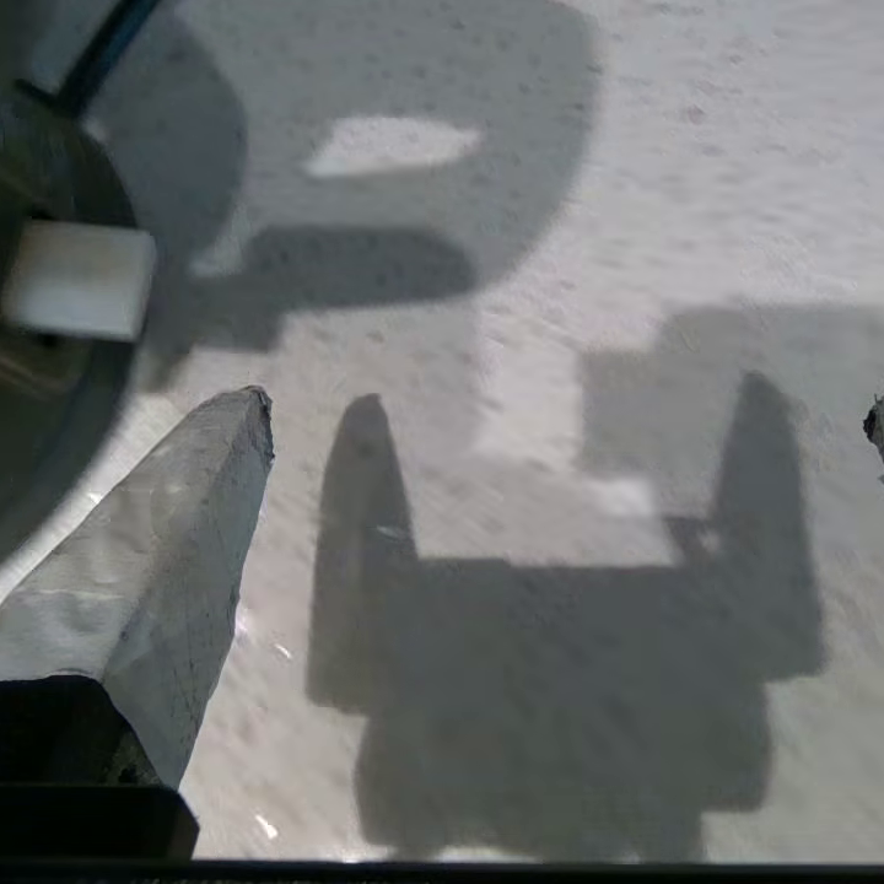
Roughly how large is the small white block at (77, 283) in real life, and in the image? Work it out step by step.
Real size: about 1.8 cm
Opposite edges: (73, 336), (83, 225)
Size in the image = sqrt((83 - 73)^2 + (336 - 225)^2) = 111 px
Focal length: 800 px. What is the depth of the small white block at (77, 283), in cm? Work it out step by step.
Distance = focal length * real size / size in the image = 800 * 1.8 / 111 = 13.0 cm
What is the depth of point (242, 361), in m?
0.181
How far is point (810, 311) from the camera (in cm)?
18.3
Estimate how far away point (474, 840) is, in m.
0.158
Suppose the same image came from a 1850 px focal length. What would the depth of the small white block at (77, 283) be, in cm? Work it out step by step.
Distance = focal length * real size / size in the image = 1850 * 1.8 / 111 = 30.0 cm
